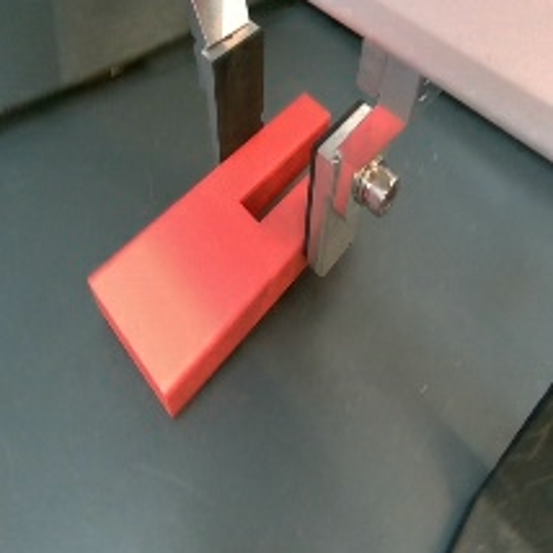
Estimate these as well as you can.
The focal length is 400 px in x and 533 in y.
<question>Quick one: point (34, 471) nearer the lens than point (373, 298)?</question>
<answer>yes</answer>
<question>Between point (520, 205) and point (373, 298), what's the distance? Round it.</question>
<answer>0.09 m</answer>
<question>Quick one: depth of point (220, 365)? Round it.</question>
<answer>0.13 m</answer>
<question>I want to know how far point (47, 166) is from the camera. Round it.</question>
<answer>0.17 m</answer>
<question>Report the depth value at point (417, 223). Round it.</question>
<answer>0.18 m</answer>
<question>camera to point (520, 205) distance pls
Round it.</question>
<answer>0.19 m</answer>
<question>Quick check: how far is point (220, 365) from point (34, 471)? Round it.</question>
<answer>0.06 m</answer>
